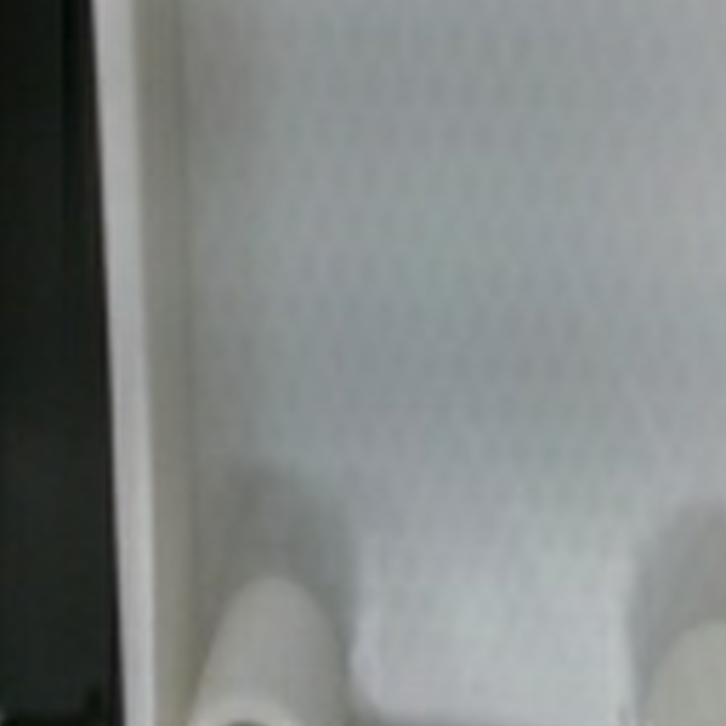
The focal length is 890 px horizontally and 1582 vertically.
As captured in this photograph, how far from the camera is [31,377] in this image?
20.9cm

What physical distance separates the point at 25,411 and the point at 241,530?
0.166 ft

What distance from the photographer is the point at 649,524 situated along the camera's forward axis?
19.7cm

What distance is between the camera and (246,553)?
210 mm

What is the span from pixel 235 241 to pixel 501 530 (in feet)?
0.227

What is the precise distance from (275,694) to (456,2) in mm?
88

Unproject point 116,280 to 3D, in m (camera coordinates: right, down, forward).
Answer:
(-0.046, -0.009, 0.171)

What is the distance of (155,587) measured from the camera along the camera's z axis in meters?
0.186

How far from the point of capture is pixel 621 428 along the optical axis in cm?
19.3

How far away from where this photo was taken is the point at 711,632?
0.197 meters

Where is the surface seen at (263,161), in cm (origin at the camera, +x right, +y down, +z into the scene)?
(-2.1, -2.4, 18.9)

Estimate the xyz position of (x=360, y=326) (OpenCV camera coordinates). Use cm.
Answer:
(-0.1, -0.5, 19.5)

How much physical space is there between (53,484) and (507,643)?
0.350ft

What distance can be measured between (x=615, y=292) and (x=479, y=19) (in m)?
0.044

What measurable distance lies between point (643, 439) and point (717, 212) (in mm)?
32

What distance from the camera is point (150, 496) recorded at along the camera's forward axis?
18.1 cm

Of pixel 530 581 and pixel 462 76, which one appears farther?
pixel 530 581

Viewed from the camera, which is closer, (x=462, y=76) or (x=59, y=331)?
(x=462, y=76)

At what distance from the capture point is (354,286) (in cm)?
19.3

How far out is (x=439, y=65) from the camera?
0.592 ft
